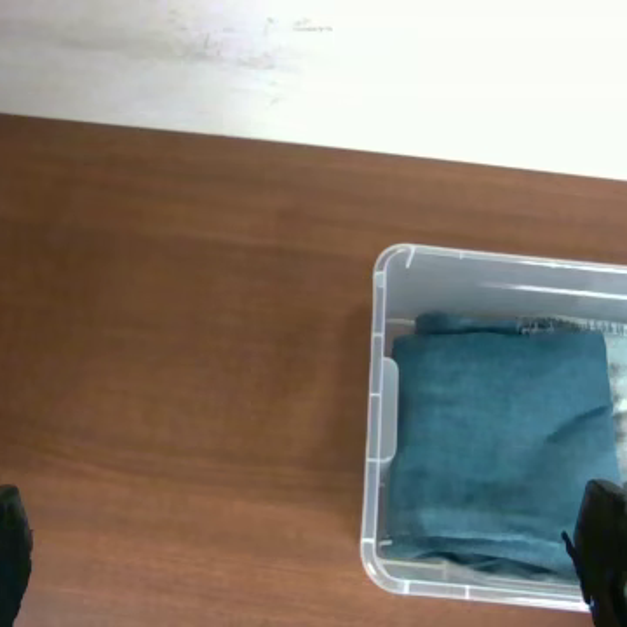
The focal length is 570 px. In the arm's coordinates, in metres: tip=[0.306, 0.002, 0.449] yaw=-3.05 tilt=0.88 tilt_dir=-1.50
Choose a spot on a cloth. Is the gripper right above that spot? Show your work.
Cloth: at (505, 436)
Going straight down, the gripper lands at: (290, 559)
Offset right in the picture ≈ 0.179 m
Offset up in the picture ≈ 0.097 m
Picture right, in the arm's axes = (cos(yaw), sin(yaw)) = (cos(-3.05), sin(-3.05)) = (-0.996, -0.091)
Picture up, in the arm's axes = (-sin(yaw), cos(yaw)) = (0.091, -0.996)
Move = offset right × picture right + offset up × picture up = 0.179 × (-0.996, -0.091) + 0.097 × (0.091, -0.996) = (-0.169, -0.113) m
Target = tip + move = (0.306, 0.002) + (-0.169, -0.113) = (0.137, -0.111) m
Length of the move = √((-0.169)² + (-0.113)²) = 0.203 m
Lined up (within 0.02 m)? 0.203 ≥ 0.02, so no
